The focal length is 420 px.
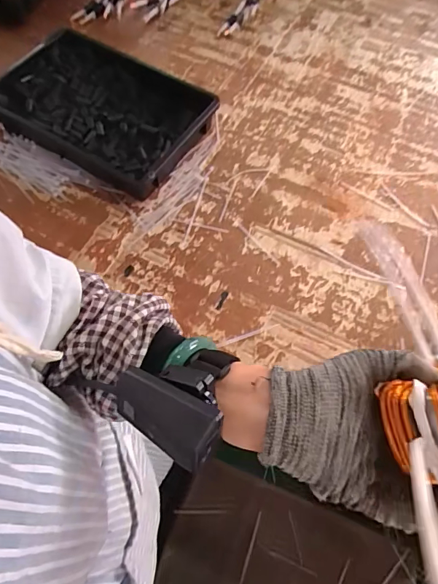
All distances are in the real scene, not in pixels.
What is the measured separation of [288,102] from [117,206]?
0.420 m

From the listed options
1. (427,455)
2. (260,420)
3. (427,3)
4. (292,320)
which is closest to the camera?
(427,455)

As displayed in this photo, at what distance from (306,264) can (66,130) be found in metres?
0.501

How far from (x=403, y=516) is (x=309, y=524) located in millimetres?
864

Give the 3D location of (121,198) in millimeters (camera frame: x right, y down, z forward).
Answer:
(-172, -165, 728)

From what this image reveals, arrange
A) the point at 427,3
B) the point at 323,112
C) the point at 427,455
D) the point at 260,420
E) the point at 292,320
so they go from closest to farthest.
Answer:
1. the point at 427,455
2. the point at 260,420
3. the point at 292,320
4. the point at 323,112
5. the point at 427,3

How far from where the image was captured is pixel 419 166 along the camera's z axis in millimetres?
774

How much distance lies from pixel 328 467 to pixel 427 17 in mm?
1114

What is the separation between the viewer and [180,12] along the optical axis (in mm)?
1024

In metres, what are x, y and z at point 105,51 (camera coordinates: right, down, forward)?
(-0.225, -0.476, 0.818)

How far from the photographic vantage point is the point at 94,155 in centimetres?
72.9

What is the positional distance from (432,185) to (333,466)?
657 millimetres

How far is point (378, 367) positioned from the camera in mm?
278

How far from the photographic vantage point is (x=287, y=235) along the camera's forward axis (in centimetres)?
70.4

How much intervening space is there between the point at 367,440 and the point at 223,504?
0.867 metres

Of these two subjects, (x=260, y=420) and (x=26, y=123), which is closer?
(x=260, y=420)

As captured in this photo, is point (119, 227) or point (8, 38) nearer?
point (119, 227)

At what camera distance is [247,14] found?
977mm

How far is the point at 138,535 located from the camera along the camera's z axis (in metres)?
0.400

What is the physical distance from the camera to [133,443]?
1.482ft

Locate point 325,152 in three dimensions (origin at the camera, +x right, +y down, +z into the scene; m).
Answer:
(0.201, -0.264, 0.788)

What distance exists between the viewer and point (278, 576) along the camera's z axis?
0.980m

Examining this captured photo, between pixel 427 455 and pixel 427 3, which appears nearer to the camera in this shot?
pixel 427 455
